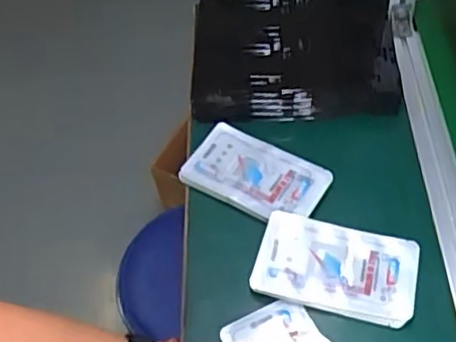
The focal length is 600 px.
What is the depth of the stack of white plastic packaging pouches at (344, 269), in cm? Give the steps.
Edges: (258, 251), (416, 287)
Actual size: about 18.2 cm
Size in pixels = sqrt((416 - 258)^2 + (287 - 251)^2) = 162 px
Depth = focal length * actual size / size in pixels = 600 * 18.2 / 162 = 67.4 cm
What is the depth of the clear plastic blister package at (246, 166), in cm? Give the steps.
Edges: (195, 150), (317, 205)
Actual size: about 16.7 cm
Size in pixels = sqrt((317 - 195)^2 + (205 - 150)^2) = 134 px
Depth = focal length * actual size / size in pixels = 600 * 16.7 / 134 = 74.8 cm
